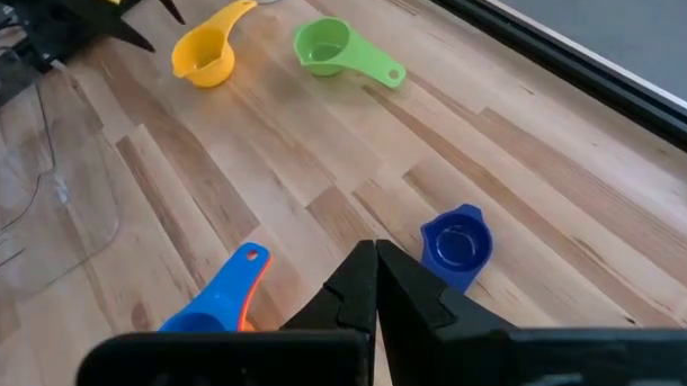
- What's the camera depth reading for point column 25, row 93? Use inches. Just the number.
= 21.7
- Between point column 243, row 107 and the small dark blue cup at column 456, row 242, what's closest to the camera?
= small dark blue cup at column 456, row 242
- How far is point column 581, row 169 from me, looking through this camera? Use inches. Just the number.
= 12.8
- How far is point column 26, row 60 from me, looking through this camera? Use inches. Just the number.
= 21.7
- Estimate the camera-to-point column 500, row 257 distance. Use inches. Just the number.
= 12.4
